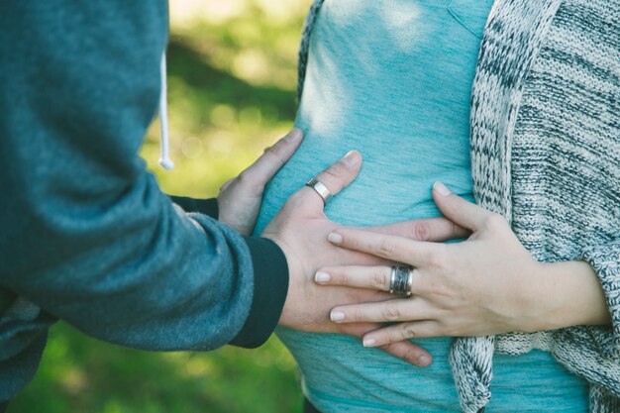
- camera-nearest of the white drawstring cord and the point at <55, 22>: the point at <55, 22>
- camera-nearest of the point at <17, 246> and the point at <603, 38>: the point at <17, 246>
- depth of the point at <258, 250>: 864 mm
